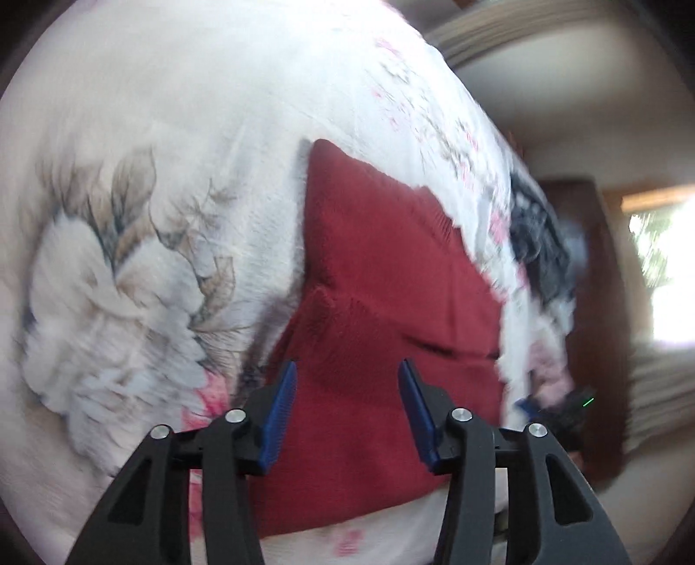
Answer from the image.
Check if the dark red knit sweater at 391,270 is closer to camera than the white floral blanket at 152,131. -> no
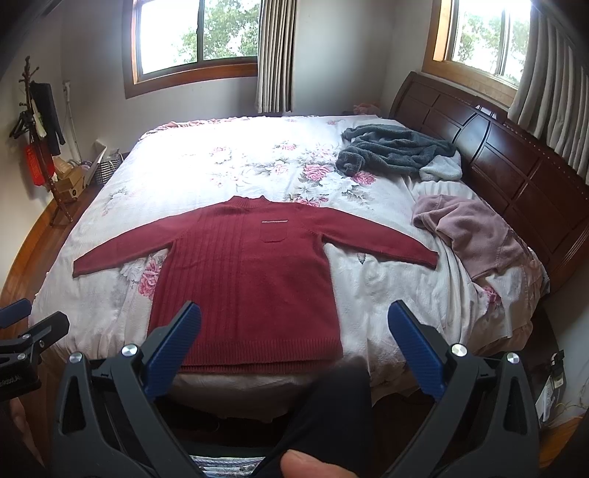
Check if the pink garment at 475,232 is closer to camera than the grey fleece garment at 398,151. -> yes
